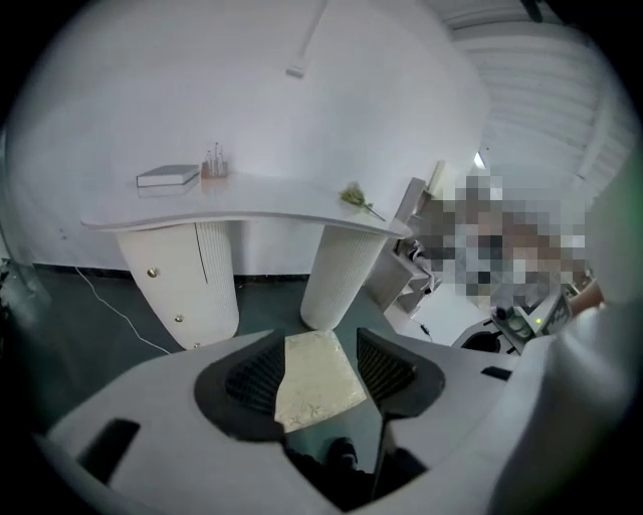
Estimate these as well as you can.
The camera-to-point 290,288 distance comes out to 121.8 cm.
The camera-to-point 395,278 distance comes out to 130.2 cm.
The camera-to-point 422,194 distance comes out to 116.0 cm.
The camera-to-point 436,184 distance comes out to 111.3 cm.
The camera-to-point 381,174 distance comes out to 96.7 cm.
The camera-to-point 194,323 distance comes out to 52.1 cm.
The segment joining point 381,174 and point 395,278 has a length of 88.9 cm.
